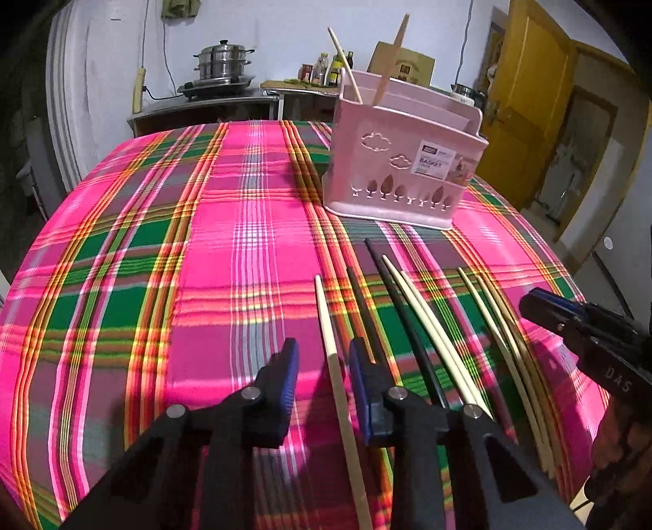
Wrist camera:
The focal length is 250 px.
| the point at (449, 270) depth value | 20.4cm |
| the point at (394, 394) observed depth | 7.7cm |
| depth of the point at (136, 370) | 11.1cm |
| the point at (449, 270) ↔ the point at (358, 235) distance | 8.8cm |
